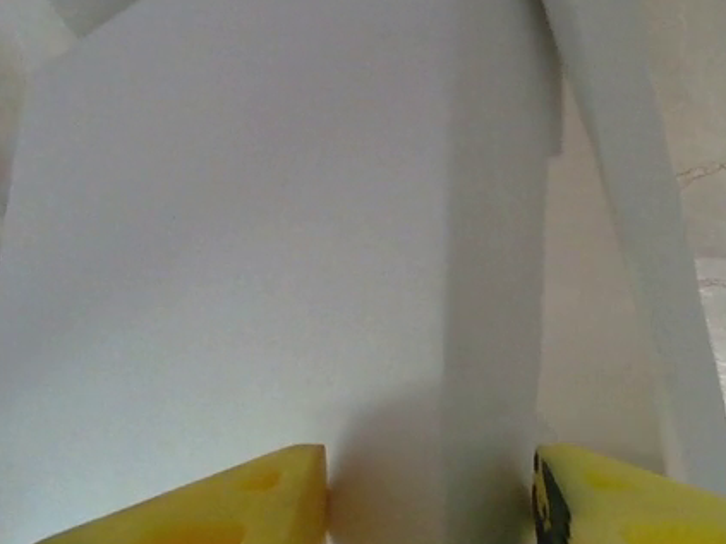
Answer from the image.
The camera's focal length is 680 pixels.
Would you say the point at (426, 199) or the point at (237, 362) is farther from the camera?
the point at (237, 362)
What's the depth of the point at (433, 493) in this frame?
8.8 cm
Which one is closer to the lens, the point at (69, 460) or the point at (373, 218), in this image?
the point at (373, 218)
